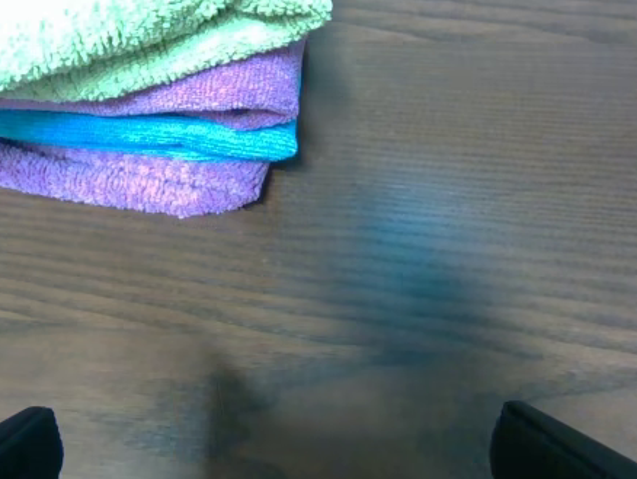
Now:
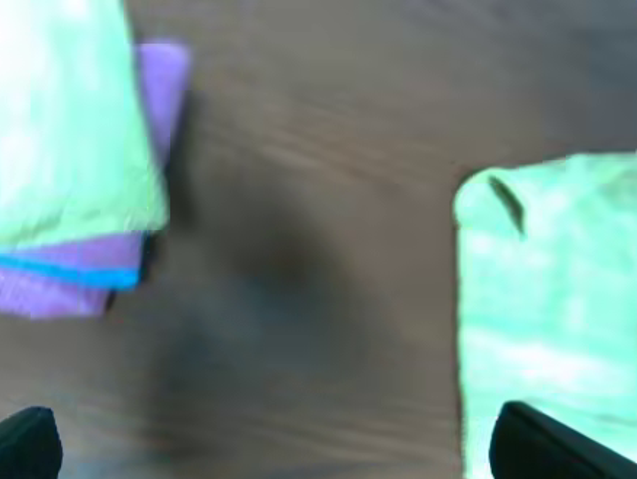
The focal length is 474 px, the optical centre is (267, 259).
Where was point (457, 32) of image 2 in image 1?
out of view
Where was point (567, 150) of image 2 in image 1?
out of view
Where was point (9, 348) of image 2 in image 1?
[159, 251]
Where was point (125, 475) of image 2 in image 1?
[310, 387]
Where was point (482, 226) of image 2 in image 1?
out of view
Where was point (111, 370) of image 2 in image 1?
[276, 266]
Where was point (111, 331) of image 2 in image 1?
[271, 224]
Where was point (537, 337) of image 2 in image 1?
out of view
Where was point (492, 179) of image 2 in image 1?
out of view
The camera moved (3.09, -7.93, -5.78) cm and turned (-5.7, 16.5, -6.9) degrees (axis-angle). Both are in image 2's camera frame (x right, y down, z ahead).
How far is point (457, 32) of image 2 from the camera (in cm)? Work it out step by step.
In image 1: out of view, so can't triangulate
Depth: about 42.6 cm
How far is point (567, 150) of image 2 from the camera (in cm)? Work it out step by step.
In image 1: out of view, so can't triangulate
Depth: about 40.2 cm
